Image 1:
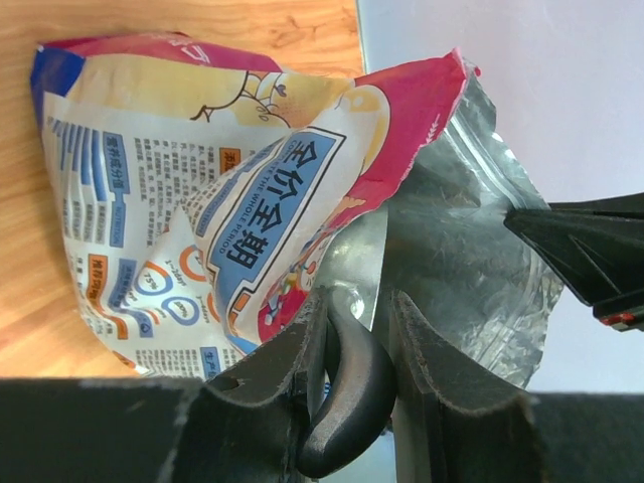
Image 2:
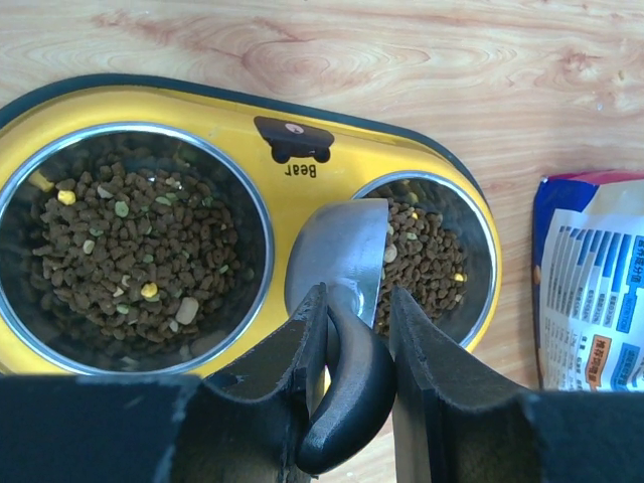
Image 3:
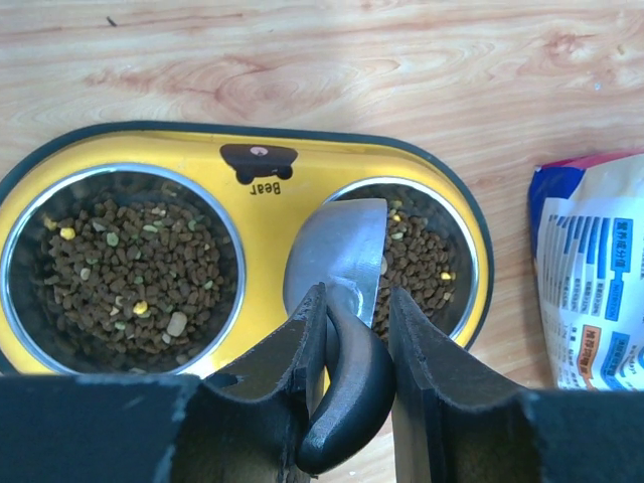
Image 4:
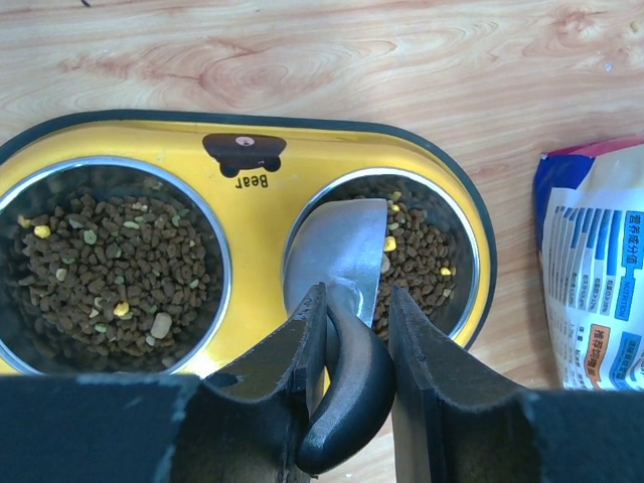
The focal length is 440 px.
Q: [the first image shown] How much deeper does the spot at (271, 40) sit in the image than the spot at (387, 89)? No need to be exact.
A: 300 millimeters
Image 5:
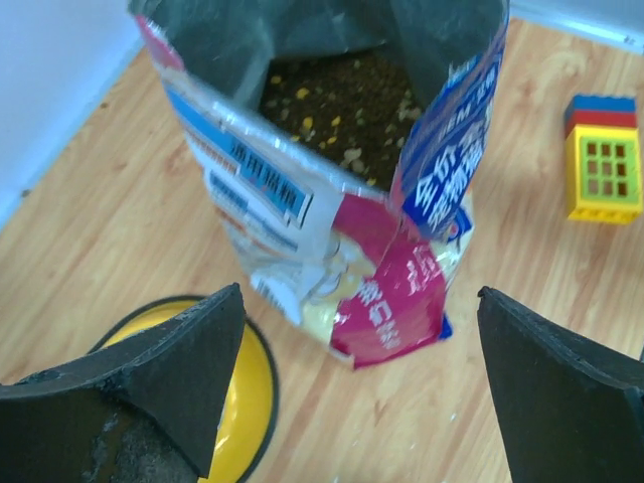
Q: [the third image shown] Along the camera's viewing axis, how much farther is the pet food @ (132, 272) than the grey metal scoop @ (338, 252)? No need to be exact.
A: 116 millimeters
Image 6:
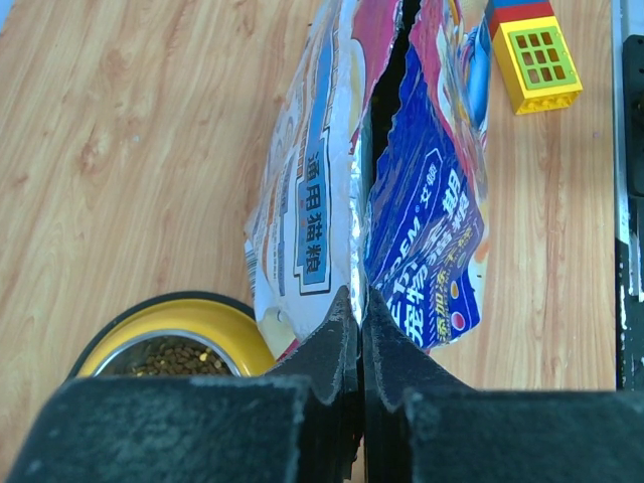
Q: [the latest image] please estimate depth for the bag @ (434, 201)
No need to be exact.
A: 182 millimeters
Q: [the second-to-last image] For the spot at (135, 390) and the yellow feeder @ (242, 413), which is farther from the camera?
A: the yellow feeder @ (242, 413)
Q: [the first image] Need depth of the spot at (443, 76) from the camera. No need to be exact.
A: 173 millimeters
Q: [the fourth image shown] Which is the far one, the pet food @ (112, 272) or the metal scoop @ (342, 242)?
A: the pet food
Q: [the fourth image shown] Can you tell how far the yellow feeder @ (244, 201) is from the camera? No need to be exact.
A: 276 millimeters
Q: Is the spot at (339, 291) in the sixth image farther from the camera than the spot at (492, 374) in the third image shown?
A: yes
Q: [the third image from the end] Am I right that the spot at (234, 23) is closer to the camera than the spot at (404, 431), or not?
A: no
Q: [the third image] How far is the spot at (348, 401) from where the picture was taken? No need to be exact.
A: 95 millimeters
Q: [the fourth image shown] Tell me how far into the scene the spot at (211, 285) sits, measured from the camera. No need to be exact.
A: 292 millimeters
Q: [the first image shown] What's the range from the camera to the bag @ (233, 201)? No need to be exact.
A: 205 millimeters
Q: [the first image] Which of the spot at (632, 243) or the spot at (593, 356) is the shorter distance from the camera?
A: the spot at (632, 243)
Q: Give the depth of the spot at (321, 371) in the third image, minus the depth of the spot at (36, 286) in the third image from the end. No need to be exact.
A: -172 millimeters
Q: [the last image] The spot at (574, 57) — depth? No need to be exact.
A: 473 millimeters
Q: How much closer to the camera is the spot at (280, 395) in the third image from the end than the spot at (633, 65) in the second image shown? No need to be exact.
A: 362 millimeters
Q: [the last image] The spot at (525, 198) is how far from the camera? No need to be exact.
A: 431 millimeters
